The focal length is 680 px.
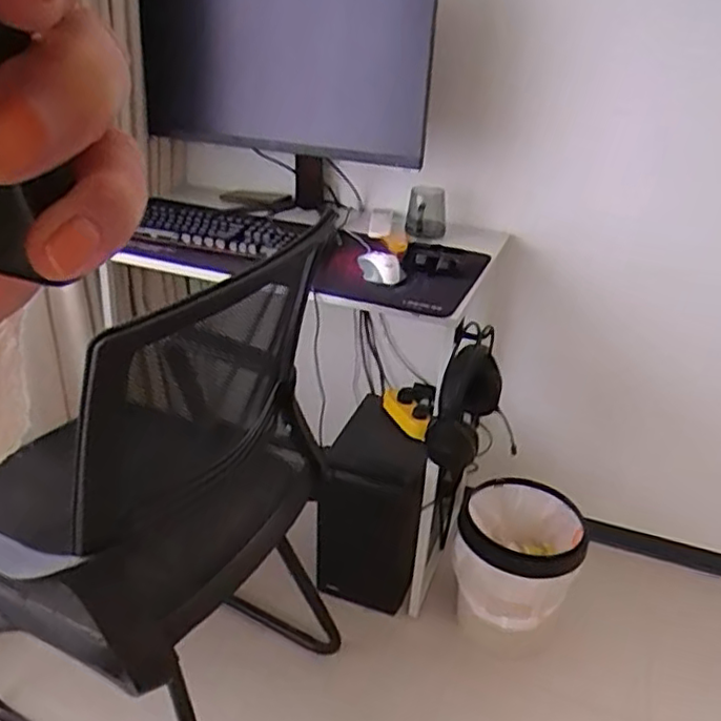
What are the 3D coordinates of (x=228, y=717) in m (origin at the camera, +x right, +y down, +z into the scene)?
(-0.262, 0.708, 1.341)

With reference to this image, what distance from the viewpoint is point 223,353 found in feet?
4.168

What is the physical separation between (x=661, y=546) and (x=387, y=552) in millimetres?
753

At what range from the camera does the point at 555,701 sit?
54.50 inches

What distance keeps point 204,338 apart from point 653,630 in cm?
116.1

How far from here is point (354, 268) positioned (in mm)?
1292

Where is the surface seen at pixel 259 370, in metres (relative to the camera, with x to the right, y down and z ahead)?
(-0.181, 0.018, 1.208)

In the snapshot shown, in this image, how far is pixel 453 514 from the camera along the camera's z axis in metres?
1.667

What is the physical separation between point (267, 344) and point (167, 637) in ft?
1.781

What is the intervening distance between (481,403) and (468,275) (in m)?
0.285

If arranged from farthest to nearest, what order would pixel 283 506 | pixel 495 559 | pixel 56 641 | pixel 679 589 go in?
pixel 679 589
pixel 495 559
pixel 283 506
pixel 56 641

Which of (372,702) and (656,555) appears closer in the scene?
(372,702)

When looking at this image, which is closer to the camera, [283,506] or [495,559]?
[283,506]

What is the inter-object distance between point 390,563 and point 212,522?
0.520 m

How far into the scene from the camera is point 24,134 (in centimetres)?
9.6

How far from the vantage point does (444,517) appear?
5.449 ft

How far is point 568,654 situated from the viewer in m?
1.452

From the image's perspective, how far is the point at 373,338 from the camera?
1.742 metres

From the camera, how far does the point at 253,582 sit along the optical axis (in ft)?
4.843

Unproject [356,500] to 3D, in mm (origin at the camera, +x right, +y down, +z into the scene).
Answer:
(-8, 292, 1405)

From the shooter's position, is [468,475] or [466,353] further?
[468,475]

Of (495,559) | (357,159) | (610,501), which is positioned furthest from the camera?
(610,501)

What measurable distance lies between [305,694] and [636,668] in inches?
27.63
